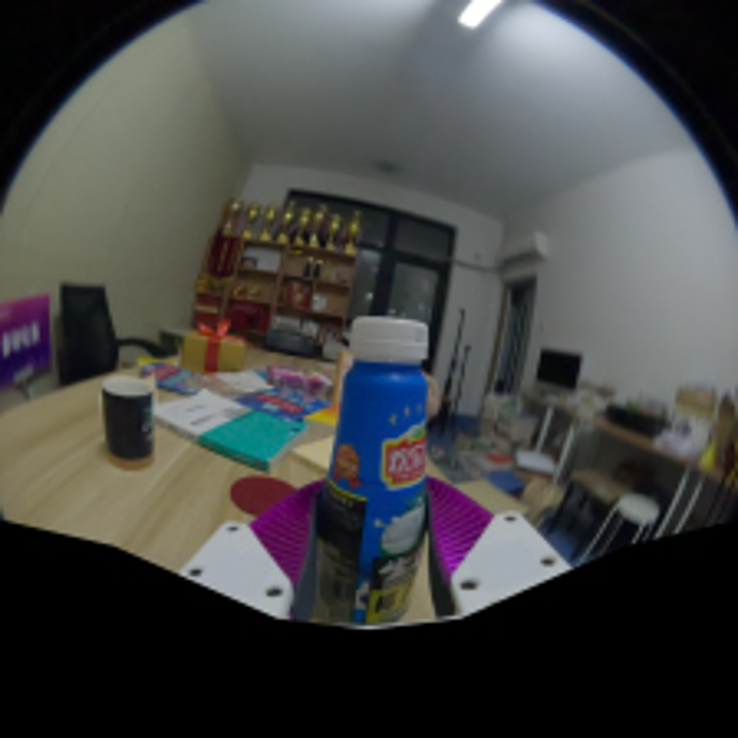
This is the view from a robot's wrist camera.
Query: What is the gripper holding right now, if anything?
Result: It is holding a blue bottle with a white cap.
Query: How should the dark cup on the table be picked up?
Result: Grip its sides gently and keep it upright
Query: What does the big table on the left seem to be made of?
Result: Light-coloured wood
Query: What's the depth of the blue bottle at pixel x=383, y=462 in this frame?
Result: 10 cm
